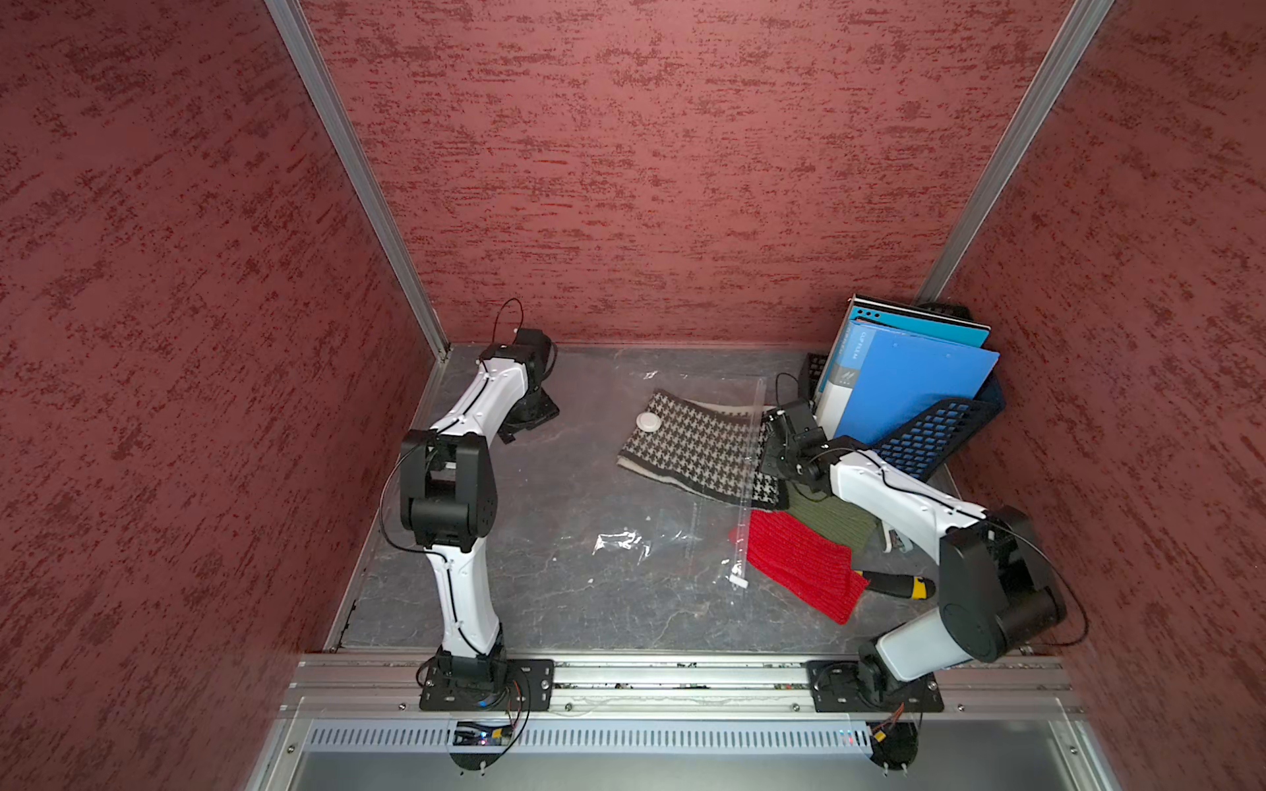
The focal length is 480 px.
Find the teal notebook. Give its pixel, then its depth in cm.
(887, 312), 87.9 cm
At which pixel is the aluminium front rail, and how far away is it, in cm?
(588, 689), 76.3 cm
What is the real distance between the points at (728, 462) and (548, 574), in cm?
40.9
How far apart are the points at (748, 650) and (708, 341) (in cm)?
72.6
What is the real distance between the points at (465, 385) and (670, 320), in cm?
52.7
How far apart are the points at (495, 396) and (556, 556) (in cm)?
40.3
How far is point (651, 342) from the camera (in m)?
1.264
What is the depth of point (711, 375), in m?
1.165
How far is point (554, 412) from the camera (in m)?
0.889
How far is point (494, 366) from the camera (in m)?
0.680
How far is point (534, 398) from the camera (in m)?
0.805
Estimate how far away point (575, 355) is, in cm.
121.2
